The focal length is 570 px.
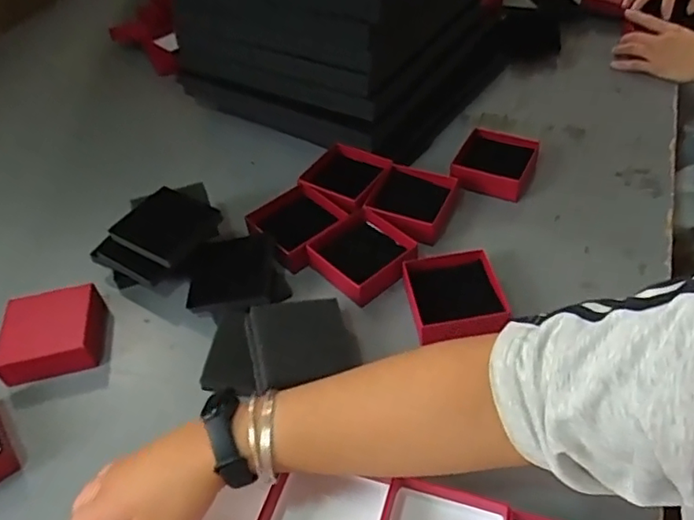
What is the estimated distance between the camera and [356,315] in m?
0.603

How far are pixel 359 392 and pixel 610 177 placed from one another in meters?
0.509

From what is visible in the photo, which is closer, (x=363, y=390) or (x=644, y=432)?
(x=644, y=432)

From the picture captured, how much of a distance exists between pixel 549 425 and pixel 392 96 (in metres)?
0.718

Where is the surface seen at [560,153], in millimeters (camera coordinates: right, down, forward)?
(287, -144, 763)

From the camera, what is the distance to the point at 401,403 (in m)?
0.382

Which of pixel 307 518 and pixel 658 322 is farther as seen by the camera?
pixel 307 518

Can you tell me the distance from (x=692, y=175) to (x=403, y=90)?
511mm

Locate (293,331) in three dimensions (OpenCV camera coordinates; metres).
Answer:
(-0.048, 0.065, 0.527)

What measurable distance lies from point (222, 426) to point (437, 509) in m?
0.198

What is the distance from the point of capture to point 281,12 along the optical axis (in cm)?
71.0

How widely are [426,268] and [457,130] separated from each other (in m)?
0.305

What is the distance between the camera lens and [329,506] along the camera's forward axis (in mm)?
464

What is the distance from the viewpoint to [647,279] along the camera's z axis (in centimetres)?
60.6

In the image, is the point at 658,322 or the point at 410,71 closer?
the point at 658,322

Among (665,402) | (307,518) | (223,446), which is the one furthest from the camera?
(307,518)

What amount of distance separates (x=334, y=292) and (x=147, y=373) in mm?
203

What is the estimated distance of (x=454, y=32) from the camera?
919 mm

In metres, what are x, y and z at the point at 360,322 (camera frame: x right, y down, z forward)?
(0.015, 0.065, 0.602)

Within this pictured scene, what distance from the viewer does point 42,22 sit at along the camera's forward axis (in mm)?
1091

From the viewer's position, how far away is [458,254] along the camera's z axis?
0.603m

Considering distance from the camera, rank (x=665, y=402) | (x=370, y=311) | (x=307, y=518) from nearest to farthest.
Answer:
(x=665, y=402), (x=307, y=518), (x=370, y=311)

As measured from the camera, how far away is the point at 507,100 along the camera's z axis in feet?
2.811
